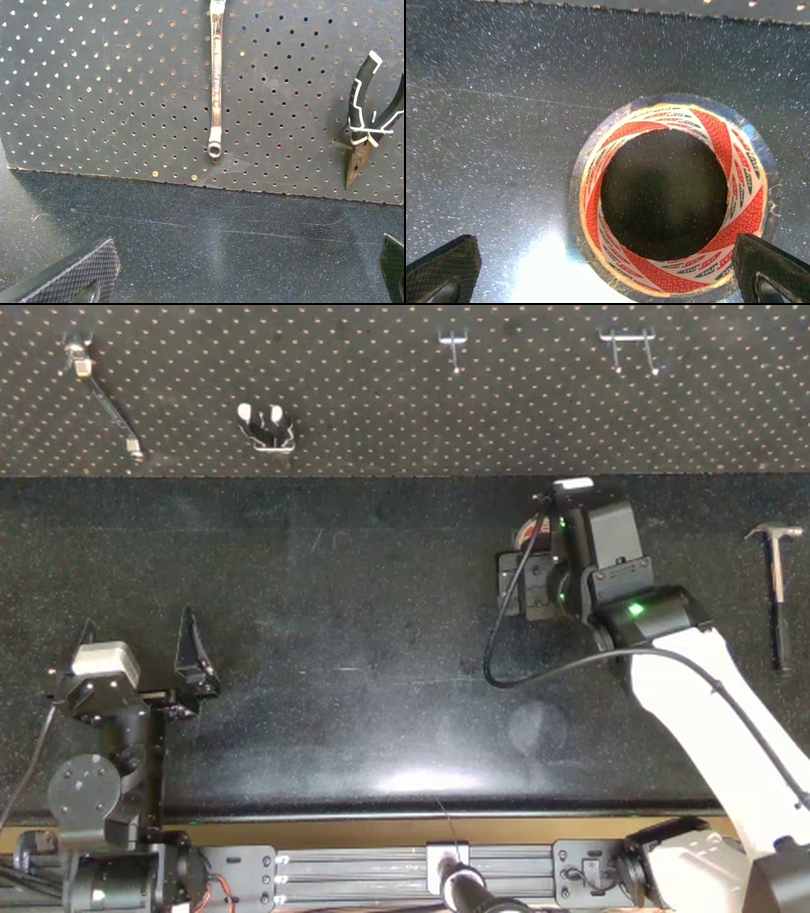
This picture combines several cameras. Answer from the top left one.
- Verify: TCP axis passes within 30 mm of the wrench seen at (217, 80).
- No.
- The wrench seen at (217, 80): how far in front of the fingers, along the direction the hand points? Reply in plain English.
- The fingertips would draw level with the wrench seen at (217, 80) after a forward move of 23.7 cm.
